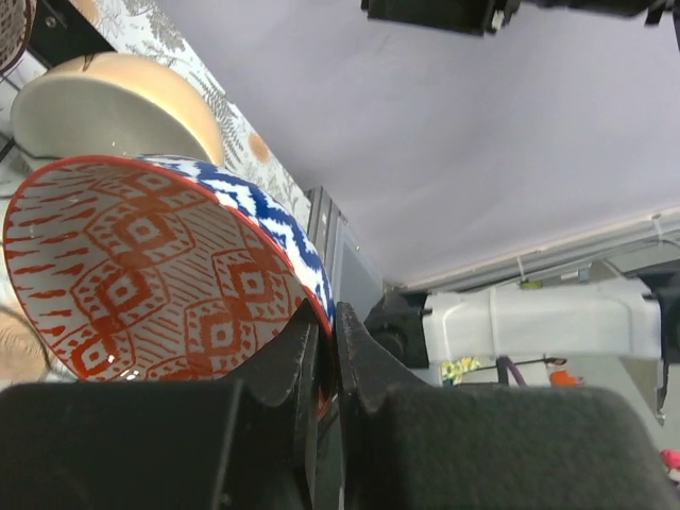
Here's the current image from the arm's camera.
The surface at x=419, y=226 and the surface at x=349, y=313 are 60.9 centimetres apart.
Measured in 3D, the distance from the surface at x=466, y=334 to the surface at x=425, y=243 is 36.6 centimetres.
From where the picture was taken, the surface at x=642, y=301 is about 34.0 centimetres away.
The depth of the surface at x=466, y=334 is 39.6 centimetres.
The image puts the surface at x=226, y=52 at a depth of 50.7 centimetres.
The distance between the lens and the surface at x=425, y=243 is 74.6 centimetres.
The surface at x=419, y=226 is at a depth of 71.5 centimetres.
